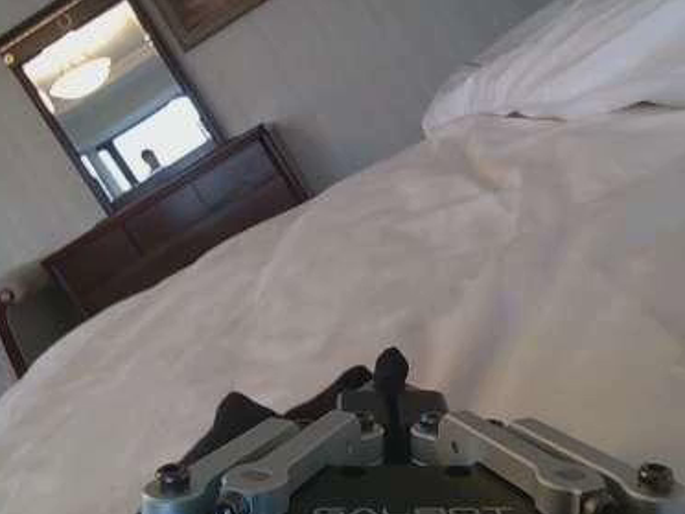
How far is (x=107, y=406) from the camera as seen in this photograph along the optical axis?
2.243 ft

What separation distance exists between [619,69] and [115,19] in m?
3.261

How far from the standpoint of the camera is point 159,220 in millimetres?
3168

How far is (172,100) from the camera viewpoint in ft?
11.486

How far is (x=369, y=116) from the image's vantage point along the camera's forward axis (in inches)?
139.76

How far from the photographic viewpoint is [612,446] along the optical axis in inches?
9.14

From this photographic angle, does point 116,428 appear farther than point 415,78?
No

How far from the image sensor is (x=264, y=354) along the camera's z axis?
1.944ft

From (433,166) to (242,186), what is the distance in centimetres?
233.7

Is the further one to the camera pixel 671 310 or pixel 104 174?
pixel 104 174

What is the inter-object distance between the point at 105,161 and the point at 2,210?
59.3cm

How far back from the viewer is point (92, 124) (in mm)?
3514

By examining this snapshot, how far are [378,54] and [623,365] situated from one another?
3.394m

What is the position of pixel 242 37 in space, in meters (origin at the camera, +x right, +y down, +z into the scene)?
(-0.486, -1.063, 3.475)

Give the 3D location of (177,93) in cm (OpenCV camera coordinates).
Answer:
(-80.0, -79.7, 349.4)

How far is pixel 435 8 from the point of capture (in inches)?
136.03

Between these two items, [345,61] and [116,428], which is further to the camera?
[345,61]

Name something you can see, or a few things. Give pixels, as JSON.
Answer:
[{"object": "cloth", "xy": [308, 402]}]
